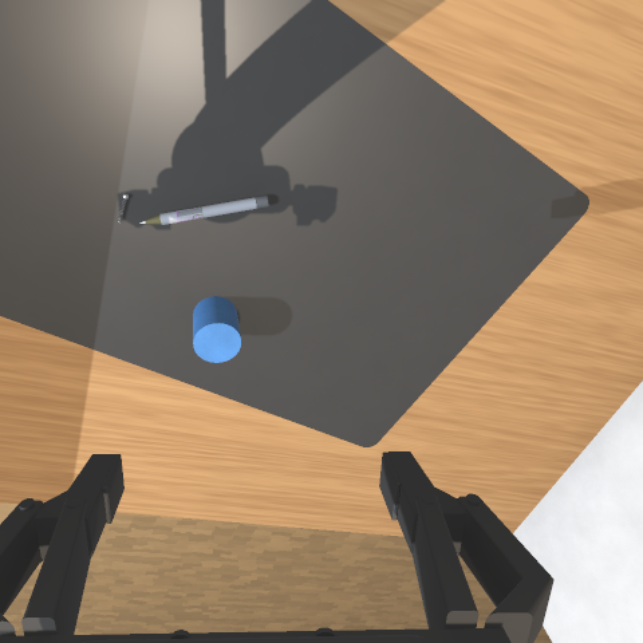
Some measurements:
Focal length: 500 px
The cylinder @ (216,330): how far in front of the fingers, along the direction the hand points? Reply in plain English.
To be level with the cylinder @ (216,330), the gripper must still advance 273 millimeters.
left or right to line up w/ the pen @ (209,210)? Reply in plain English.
The side of the gripper that the pen @ (209,210) is on is the left.
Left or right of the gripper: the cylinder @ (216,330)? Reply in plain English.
To grasp the cylinder @ (216,330), the jaws have to slide left.
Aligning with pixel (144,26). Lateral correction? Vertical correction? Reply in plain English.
Aiming the tool tip at pixel (144,26) without moving forward requires 80 millimeters left and 208 millimeters up.
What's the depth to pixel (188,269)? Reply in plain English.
Pixel (188,269) lies at roughly 486 millimeters from the camera.
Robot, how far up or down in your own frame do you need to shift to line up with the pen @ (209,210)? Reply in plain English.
In the gripper's frame, the pen @ (209,210) sits relative to its pointing line, up or down, at 68 millimeters up.
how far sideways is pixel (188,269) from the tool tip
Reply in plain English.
The side-to-side move that centers the gripper on pixel (188,269) is 63 millimeters left.
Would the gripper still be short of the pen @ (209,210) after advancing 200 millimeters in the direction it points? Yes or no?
Yes
